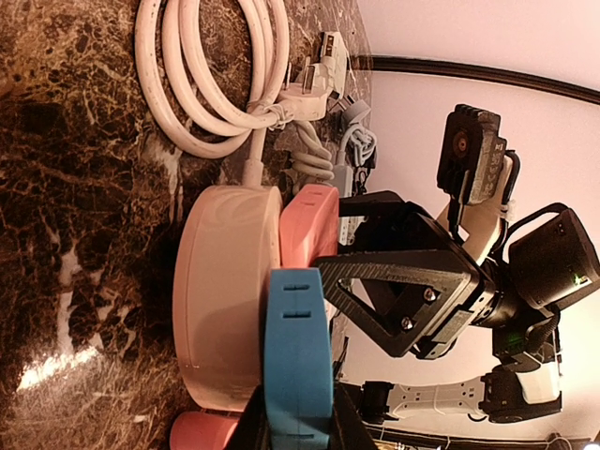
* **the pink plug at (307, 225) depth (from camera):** 14.8 centimeters
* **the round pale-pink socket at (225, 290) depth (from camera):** 9.4 centimeters
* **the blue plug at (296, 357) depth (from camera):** 7.3 centimeters
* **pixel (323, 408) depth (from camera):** 6.8 centimeters
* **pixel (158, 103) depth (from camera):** 10.2 centimeters
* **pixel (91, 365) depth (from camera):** 8.9 centimeters
